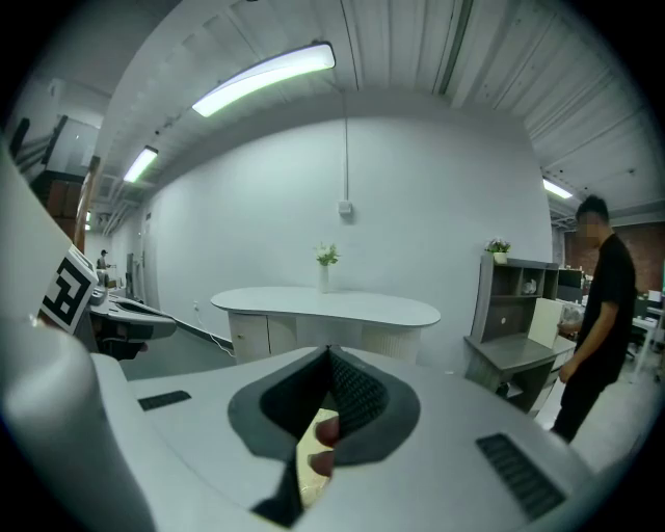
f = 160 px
From the camera, how far is the spot at x=353, y=340? about 1.044 metres
Find the real distance, not the image one, between the spot at x=393, y=228 and the spot at x=235, y=177. about 1.424 metres
How far away from the viewer does the spot at x=393, y=228 sit? about 0.952 metres
Depth to the spot at x=356, y=255, please. about 1.018 metres
What's the spatial distance between the spot at x=356, y=255 and the spot at x=353, y=340? about 0.597 metres
Along the viewing direction, how far away is the spot at x=246, y=347? about 0.670 metres
